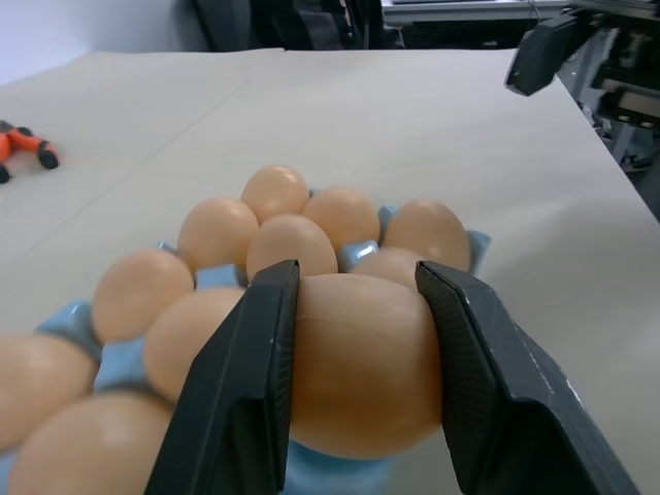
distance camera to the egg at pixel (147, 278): 0.162 meters
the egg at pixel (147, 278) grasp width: 0.043 meters
